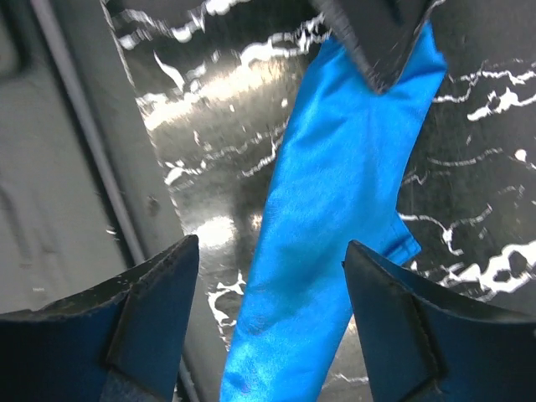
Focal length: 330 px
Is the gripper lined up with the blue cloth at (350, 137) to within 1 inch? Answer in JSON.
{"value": false}
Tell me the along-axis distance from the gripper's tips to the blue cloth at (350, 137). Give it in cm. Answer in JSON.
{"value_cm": 4.4}
